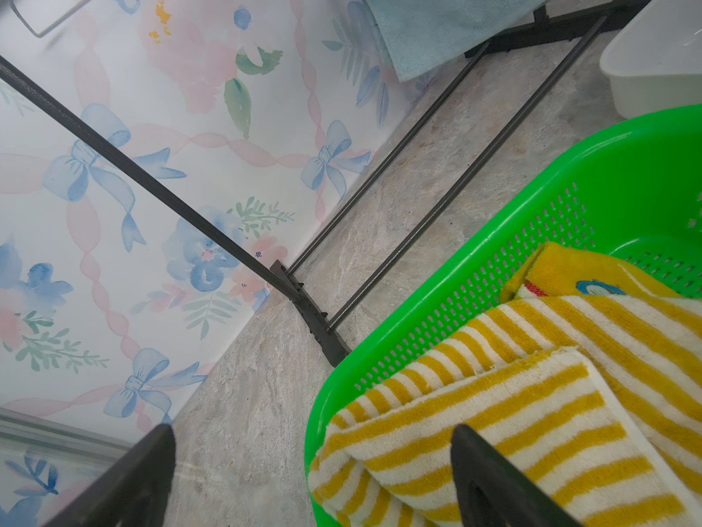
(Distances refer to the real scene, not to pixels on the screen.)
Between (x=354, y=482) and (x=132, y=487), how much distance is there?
0.449 ft

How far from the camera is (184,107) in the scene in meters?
0.46

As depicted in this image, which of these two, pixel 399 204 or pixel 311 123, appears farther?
pixel 311 123

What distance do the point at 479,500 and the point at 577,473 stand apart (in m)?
0.13

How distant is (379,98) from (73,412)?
0.83m

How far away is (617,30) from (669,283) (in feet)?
1.25

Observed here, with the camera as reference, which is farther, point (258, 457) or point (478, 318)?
point (258, 457)

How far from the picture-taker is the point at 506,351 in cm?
22.2

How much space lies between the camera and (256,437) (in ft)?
1.33

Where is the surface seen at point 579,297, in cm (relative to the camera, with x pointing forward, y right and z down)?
(21.0, 14.7, 2.1)

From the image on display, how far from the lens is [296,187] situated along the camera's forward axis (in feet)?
1.98

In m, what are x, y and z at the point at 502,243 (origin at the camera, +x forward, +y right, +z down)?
(0.259, 0.123, -0.015)

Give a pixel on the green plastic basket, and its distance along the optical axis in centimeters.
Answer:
[588, 159], 25.4 centimeters

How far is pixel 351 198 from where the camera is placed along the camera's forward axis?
58.3cm

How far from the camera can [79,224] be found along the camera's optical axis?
1.365ft

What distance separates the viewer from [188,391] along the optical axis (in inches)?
22.87

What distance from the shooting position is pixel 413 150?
0.58 m

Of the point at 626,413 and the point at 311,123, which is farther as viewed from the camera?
the point at 311,123

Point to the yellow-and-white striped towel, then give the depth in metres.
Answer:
(541, 411), 0.176 metres
